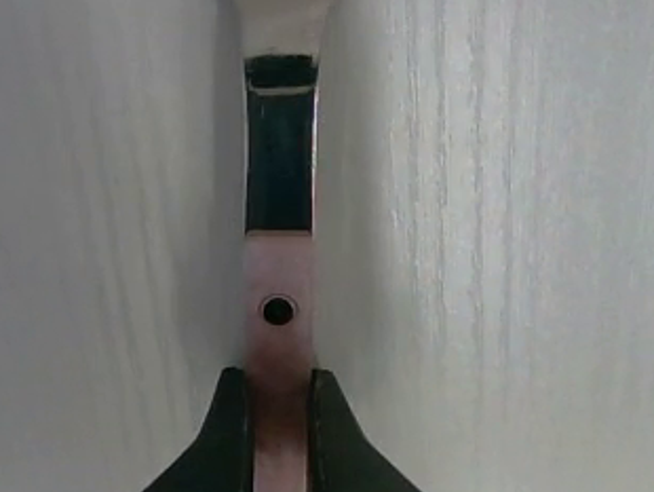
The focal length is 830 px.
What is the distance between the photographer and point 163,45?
5.03 inches

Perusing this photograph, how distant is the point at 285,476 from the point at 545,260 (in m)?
0.058

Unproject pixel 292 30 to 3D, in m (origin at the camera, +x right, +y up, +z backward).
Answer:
(-0.005, 0.031, -0.122)

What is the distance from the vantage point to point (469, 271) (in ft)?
0.471

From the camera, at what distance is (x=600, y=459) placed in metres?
0.160

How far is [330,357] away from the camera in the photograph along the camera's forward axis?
149mm

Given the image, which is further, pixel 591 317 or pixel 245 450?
pixel 591 317

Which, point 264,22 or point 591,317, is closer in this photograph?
point 264,22

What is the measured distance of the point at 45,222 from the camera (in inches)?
5.43

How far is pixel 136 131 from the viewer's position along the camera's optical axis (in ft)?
0.435

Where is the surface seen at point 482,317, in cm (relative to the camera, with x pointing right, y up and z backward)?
(2.7, -1.3, -14.7)

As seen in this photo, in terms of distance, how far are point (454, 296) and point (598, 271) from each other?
0.082 ft

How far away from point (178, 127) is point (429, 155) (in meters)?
0.040

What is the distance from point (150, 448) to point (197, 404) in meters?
0.014

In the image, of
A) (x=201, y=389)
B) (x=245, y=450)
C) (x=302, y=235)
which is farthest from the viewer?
(x=201, y=389)

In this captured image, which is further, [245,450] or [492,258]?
[492,258]

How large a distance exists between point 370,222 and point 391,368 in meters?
0.029

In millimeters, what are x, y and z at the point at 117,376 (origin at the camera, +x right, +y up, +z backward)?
(-39, -24, -150)

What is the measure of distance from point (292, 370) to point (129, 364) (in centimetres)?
3.3

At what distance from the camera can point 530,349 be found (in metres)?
0.150

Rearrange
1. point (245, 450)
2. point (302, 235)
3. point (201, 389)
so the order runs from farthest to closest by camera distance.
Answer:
point (201, 389) → point (302, 235) → point (245, 450)

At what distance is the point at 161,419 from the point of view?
0.153m

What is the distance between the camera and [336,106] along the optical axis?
132mm
